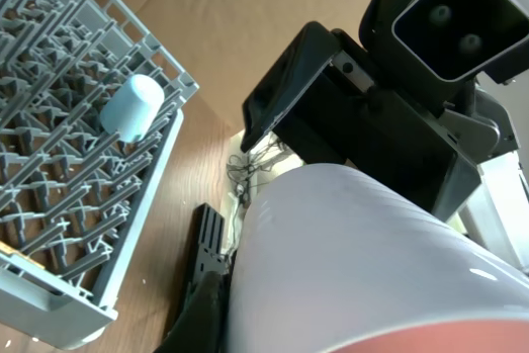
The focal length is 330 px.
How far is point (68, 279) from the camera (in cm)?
36.8
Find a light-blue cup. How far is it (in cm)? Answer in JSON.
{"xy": [133, 105], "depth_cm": 46.1}
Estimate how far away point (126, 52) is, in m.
0.62
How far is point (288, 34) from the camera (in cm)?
76.8
